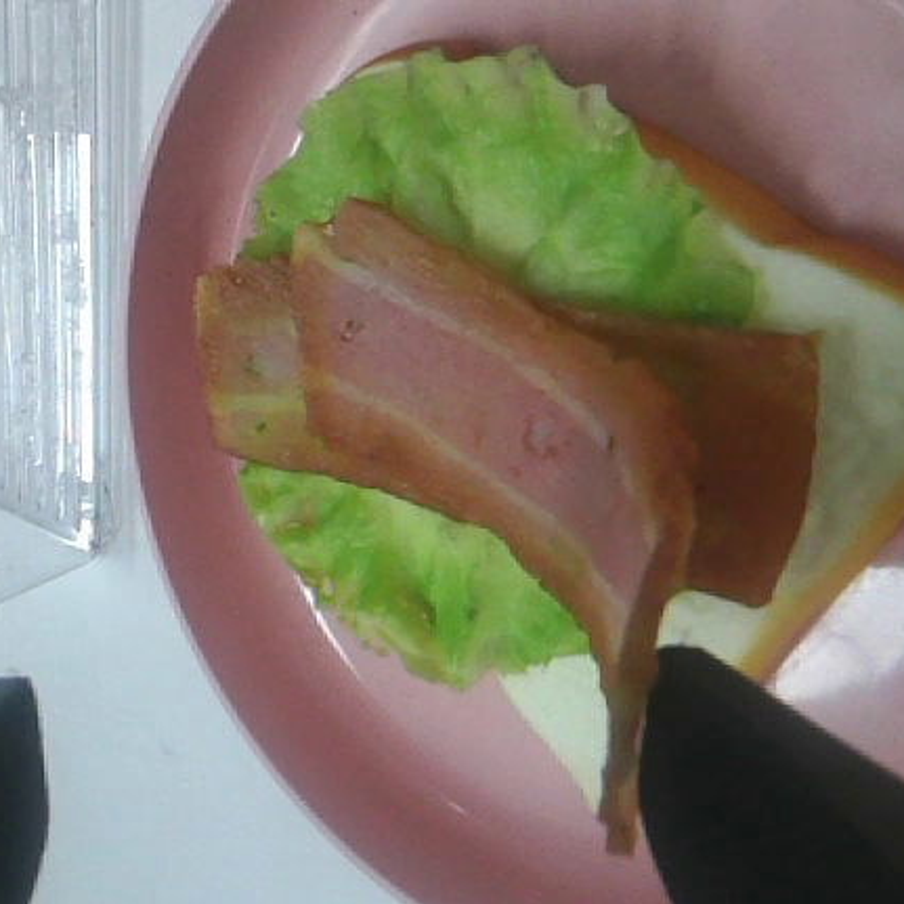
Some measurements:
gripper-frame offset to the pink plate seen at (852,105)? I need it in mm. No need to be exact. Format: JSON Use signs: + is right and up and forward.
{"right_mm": 83, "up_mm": 66, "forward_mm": 70}
